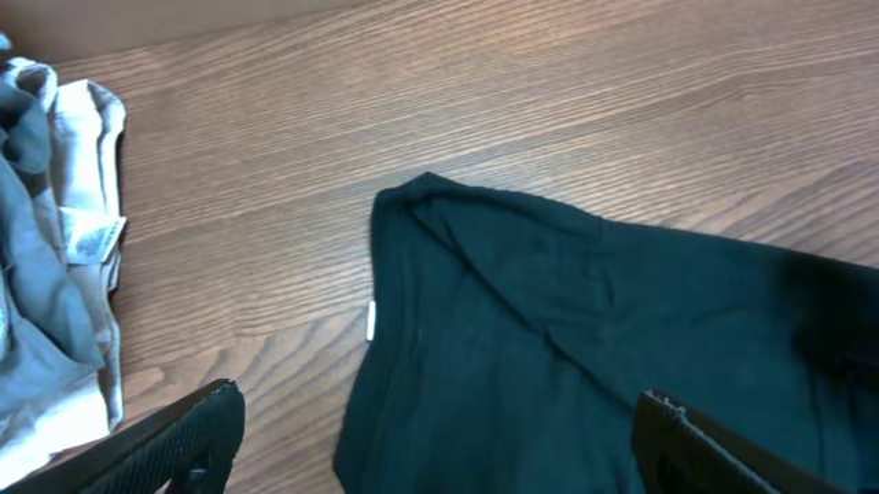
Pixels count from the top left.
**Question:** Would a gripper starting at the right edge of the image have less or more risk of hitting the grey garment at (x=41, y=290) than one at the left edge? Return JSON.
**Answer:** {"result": "less"}

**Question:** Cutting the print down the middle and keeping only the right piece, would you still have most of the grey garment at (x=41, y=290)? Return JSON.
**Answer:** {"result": "no"}

